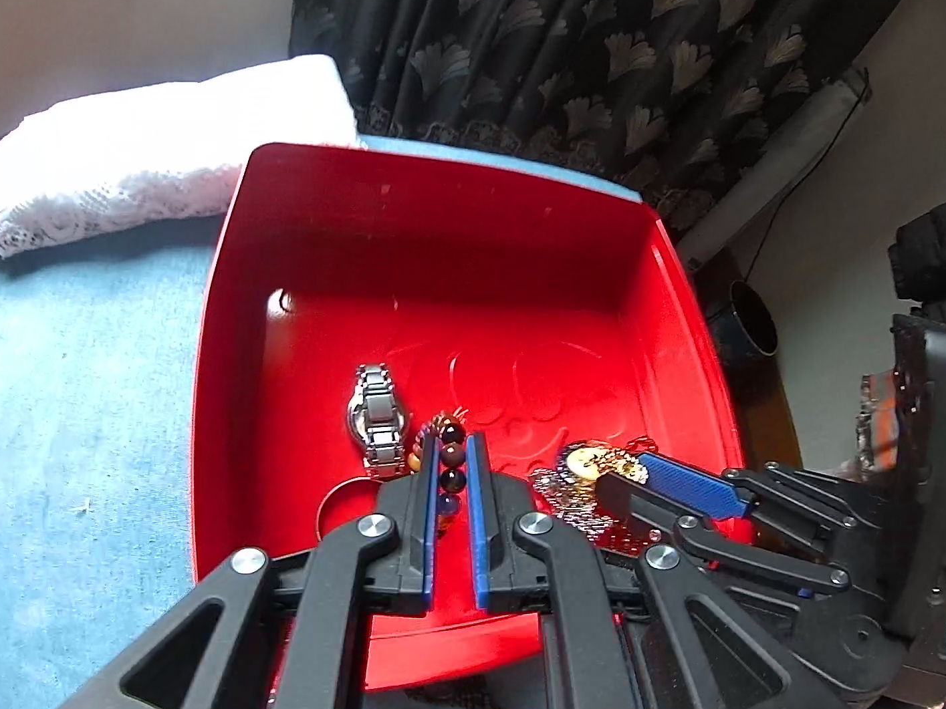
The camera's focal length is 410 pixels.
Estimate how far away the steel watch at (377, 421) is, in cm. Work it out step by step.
Real size ≈ 2.7 cm
Opposite edges: (351, 432), (405, 411)
Size in pixels = √((405 - 351)² + (432 - 411)²) = 58 px
Distance = focal length × real size / size in pixels = 410 × 2.7 / 58 = 19.1 cm
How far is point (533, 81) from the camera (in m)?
0.713
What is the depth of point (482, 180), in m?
0.221
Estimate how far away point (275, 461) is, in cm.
17.6
